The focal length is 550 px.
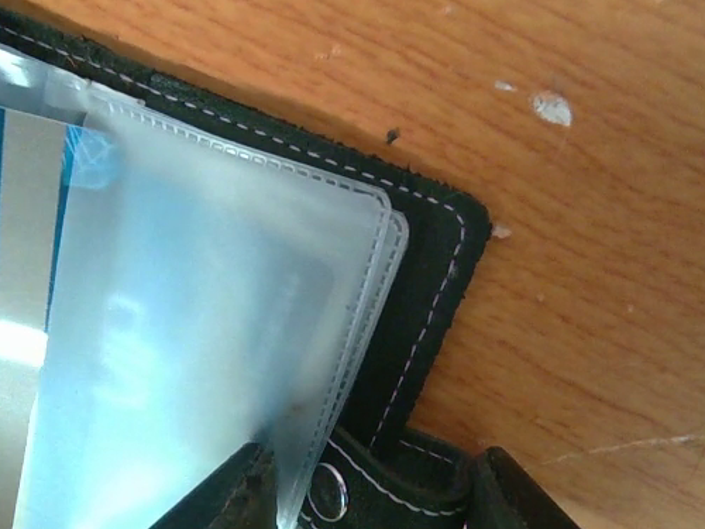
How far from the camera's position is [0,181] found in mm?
88

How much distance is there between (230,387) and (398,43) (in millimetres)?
60

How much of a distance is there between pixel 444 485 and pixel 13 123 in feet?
0.29

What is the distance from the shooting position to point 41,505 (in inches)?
4.14

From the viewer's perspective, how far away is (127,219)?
89mm

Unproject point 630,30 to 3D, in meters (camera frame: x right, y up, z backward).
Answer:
(0.039, 0.033, -0.077)

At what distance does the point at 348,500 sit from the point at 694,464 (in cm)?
5.8

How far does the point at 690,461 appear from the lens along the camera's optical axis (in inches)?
3.49

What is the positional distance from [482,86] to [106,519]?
10.2 centimetres

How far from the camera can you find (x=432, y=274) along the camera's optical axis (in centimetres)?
8.5

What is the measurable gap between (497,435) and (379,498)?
0.02 m

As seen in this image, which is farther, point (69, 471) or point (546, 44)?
point (69, 471)

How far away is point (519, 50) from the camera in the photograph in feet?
0.26

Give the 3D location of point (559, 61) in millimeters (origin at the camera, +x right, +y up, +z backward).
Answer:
(30, 30, -80)

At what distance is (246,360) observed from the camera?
8.9 centimetres

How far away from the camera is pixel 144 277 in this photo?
0.09m

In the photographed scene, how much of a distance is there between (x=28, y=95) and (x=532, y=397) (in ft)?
0.31

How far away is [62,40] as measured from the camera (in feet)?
0.30

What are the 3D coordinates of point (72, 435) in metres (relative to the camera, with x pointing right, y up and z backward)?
(-0.051, -0.031, -0.100)
